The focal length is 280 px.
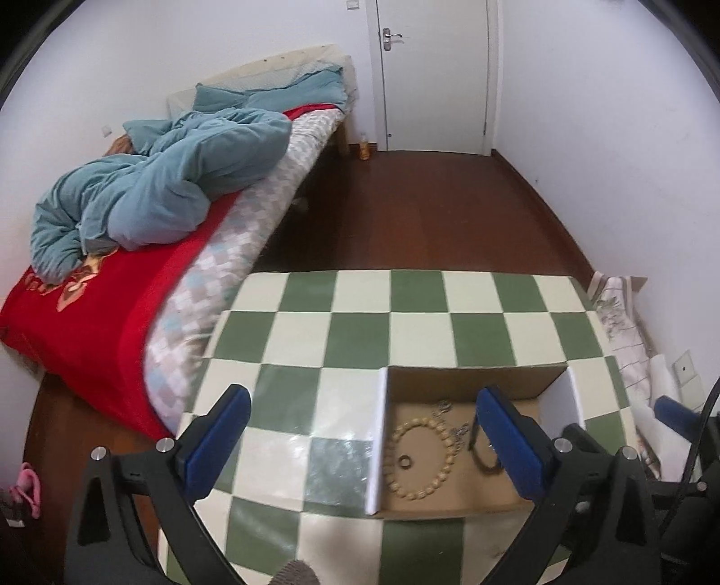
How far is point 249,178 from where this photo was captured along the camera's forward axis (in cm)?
55.9

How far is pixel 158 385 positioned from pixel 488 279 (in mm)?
500

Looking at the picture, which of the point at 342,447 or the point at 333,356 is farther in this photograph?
the point at 333,356

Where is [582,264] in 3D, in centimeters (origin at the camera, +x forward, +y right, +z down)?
(95.4, 99.8, -18.6)

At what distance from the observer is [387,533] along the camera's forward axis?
0.185 meters

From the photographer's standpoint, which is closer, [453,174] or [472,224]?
[472,224]

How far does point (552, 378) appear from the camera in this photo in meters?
0.218

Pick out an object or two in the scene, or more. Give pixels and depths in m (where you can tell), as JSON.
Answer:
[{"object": "crumpled teal duvet", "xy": [170, 180], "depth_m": 0.344}, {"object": "red blanket", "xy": [90, 315]}, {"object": "closed white door", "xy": [431, 71]}, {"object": "small dark ring", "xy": [406, 463]}]

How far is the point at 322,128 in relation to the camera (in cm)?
108.6

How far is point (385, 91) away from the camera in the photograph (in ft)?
5.176

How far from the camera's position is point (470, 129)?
1.751m

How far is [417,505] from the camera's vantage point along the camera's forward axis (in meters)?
0.201

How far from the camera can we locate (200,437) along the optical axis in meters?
0.073

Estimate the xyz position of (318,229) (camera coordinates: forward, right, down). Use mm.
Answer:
(1295, -215, -371)

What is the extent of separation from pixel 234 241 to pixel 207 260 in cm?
7.4

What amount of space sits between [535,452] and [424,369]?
15.5 cm

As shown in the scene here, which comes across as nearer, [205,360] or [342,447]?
[342,447]

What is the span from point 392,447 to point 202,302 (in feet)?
1.162
